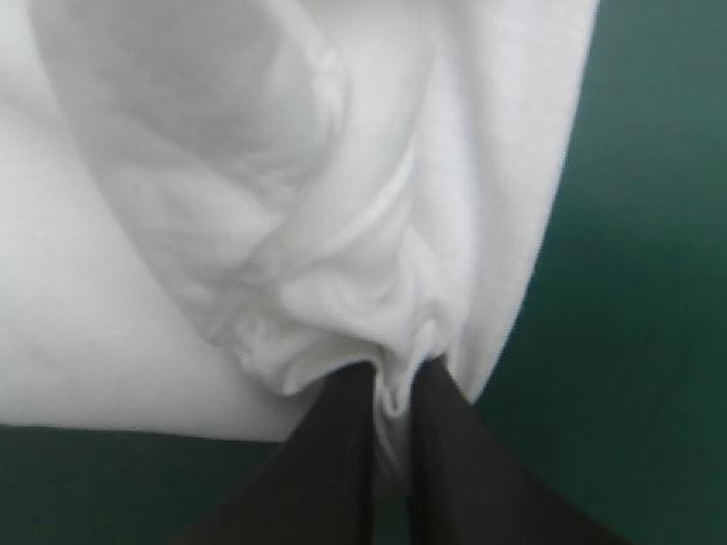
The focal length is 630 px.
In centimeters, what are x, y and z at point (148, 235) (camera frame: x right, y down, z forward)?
(-3.9, -0.7, 11.4)

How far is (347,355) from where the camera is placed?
110mm

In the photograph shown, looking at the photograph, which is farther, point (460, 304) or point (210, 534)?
point (460, 304)

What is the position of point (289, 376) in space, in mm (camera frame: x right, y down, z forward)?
(-14, 19, 117)

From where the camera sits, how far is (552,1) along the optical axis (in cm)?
10.0

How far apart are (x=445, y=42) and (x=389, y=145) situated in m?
0.020

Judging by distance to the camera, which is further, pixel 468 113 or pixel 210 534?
pixel 468 113

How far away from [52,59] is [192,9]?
26 mm

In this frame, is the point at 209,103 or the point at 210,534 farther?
the point at 209,103

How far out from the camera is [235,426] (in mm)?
125

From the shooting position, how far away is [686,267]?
0.369 ft

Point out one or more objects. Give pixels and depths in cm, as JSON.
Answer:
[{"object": "T-shirt", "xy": [228, 146], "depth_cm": 10.6}]

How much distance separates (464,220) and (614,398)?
4.9cm

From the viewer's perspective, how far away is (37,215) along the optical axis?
114mm

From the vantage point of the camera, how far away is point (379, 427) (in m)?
0.109

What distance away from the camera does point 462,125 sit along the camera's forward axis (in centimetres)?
10.7

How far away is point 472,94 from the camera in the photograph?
10.5 cm

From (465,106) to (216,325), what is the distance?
0.198 feet
